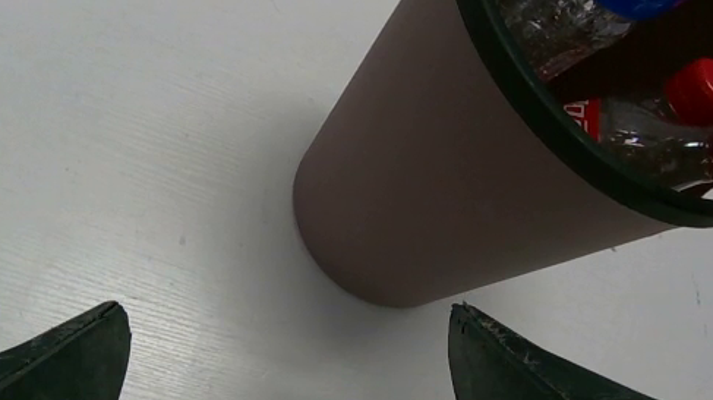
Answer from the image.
In the direction the gripper is pointing, how far off is the bin near (435,202)? Report lengths in m. A rough figure will do. -> 0.11
gripper axis vs the bin near (435,202): inside 0.05 metres? Return a boolean. -> False
